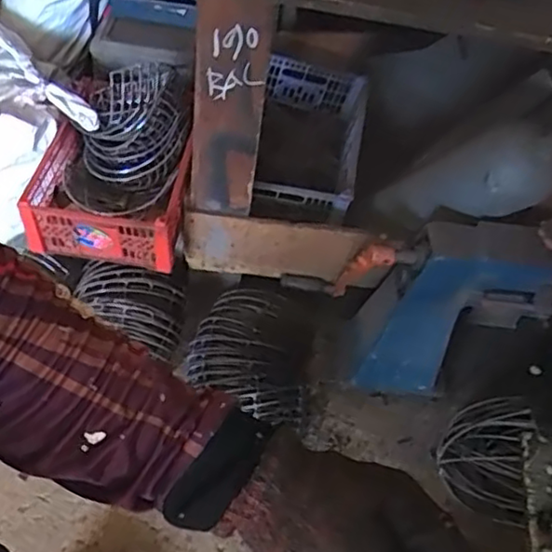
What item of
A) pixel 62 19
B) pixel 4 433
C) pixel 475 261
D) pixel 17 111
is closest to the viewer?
pixel 4 433

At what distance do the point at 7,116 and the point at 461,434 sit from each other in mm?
1128

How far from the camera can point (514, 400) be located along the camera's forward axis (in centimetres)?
130.0

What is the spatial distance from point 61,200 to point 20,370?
102.7 cm

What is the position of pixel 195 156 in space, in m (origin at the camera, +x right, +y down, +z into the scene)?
(-0.158, -0.232, 1.228)

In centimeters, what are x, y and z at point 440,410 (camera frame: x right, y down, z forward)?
(33.8, 27.8, 135.9)

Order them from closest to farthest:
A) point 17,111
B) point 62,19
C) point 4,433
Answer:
point 4,433
point 17,111
point 62,19

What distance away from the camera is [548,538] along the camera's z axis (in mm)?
370

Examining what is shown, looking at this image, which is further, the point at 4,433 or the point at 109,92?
the point at 109,92

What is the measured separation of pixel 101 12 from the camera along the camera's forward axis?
4.819ft

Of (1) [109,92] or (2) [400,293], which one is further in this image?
(1) [109,92]

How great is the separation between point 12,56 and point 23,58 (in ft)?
0.13

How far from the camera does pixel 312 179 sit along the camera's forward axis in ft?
5.33

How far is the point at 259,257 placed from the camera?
1382mm

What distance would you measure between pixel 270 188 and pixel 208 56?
0.38m

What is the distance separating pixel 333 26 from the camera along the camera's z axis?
1741 mm

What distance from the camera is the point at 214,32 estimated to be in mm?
986

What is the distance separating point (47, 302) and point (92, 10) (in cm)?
131.6

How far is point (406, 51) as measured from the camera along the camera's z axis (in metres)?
1.60

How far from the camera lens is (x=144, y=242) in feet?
4.14

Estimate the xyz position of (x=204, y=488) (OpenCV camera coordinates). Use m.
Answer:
(-0.038, 0.113, 0.339)

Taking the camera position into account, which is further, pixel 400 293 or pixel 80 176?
pixel 80 176

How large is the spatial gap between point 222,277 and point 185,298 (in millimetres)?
107
